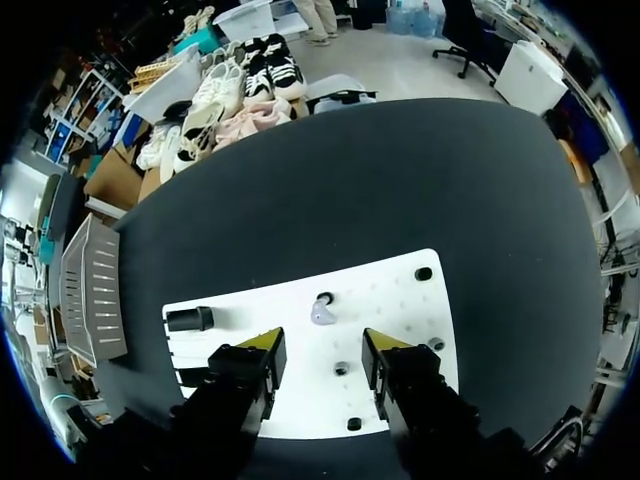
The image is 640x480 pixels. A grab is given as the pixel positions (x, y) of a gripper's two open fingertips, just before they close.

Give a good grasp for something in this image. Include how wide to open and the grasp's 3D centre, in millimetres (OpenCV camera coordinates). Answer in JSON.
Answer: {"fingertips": [[191, 298], [198, 339]], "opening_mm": 43, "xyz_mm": [-131, 68, 176]}

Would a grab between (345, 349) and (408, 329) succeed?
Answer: No

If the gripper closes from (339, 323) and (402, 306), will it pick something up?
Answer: No

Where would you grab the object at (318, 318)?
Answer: [[295, 316], [357, 299]]

